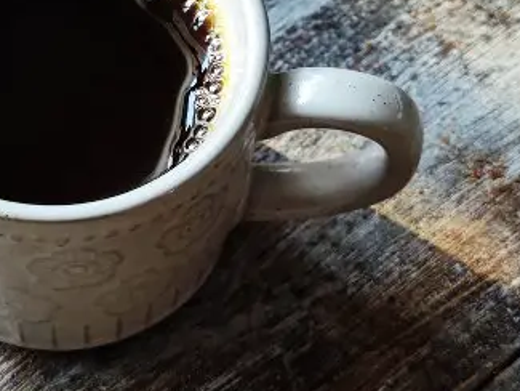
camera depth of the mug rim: 0.415 meters.
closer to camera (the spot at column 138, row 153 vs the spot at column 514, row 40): The spot at column 138, row 153.
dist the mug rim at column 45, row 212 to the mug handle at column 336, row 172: 0.076 meters.
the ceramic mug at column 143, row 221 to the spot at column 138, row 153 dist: 0.034 meters.
